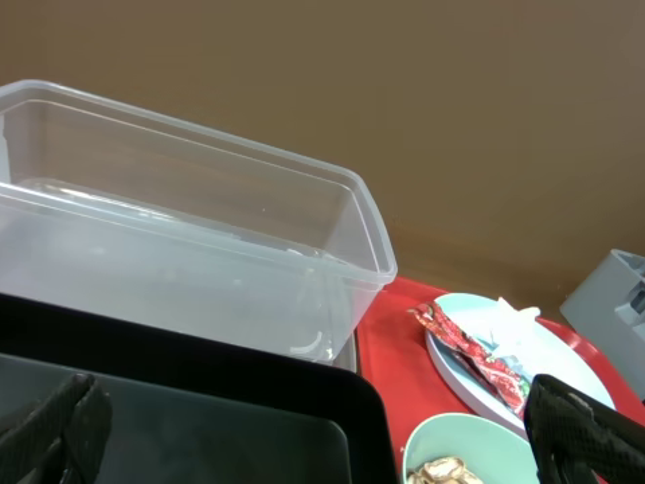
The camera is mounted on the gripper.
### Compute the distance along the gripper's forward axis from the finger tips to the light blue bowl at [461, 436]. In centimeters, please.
about 13.2 centimetres

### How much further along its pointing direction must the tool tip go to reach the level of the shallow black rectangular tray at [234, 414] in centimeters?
about 13.4 centimetres

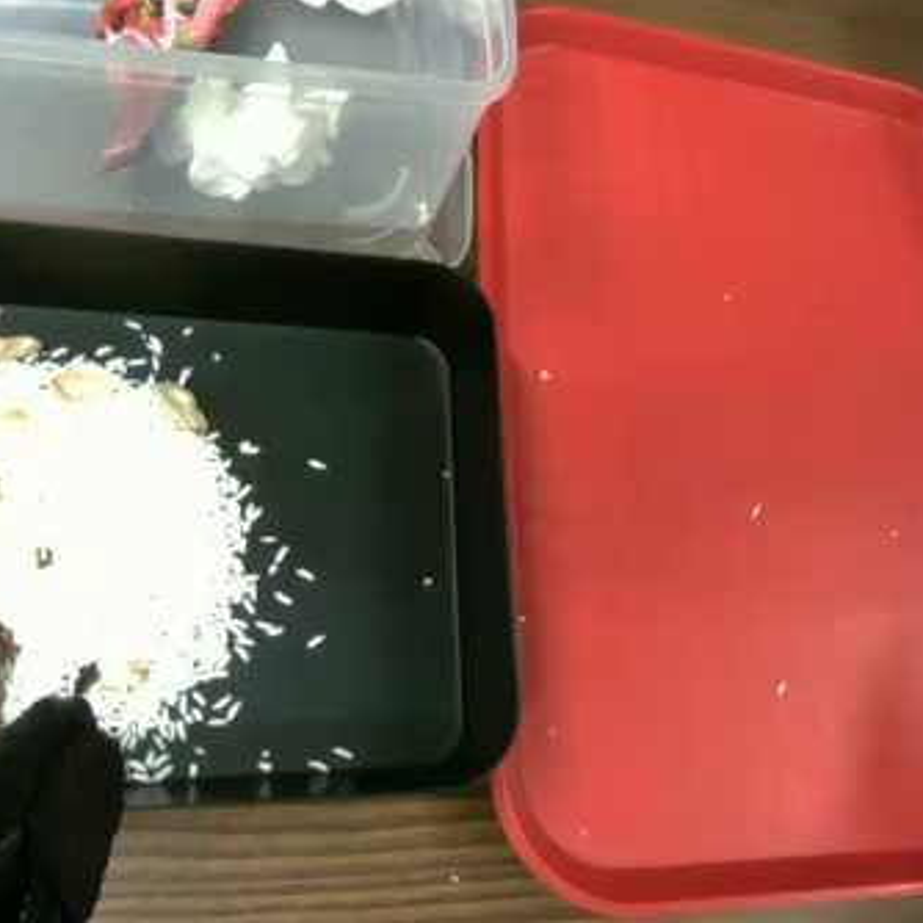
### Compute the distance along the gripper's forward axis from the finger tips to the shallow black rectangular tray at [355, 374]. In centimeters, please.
about 25.5 centimetres

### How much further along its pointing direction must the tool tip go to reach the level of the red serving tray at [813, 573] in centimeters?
about 24.3 centimetres

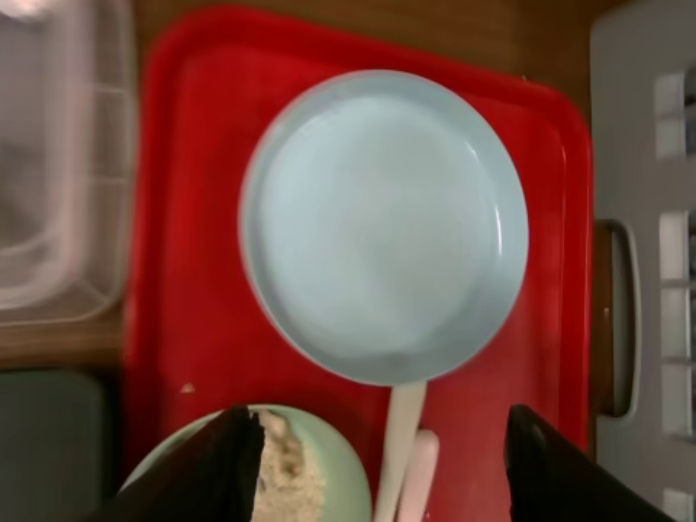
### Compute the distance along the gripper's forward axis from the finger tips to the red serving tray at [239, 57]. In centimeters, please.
about 21.7 centimetres

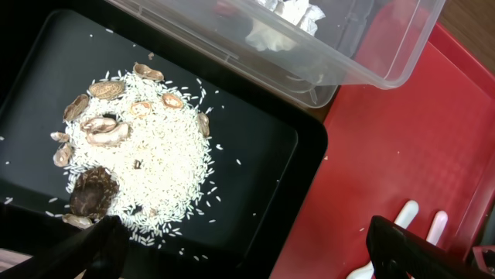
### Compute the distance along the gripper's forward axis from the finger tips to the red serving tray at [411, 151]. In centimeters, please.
about 21.0 centimetres

